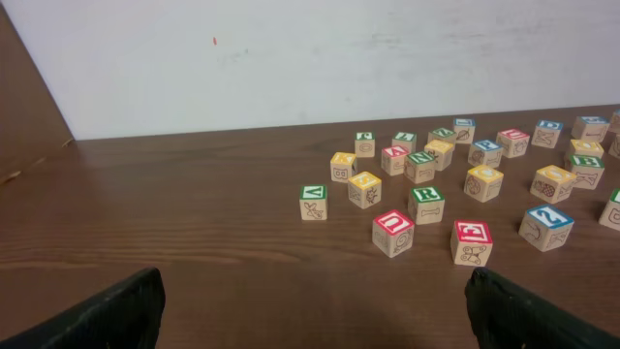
With 12 o'clock as straight ahead, which is closer to the direction of the yellow block at (482, 173) for a viewer at the camera looking where it looks: 3 o'clock or 9 o'clock?
[A] 3 o'clock [B] 9 o'clock
A
Facing the camera, which way do I nudge the yellow-faced cube at (364, 183) so it gets nearer the yellow block at (482, 173), my right or left?
[A] left [B] right
A
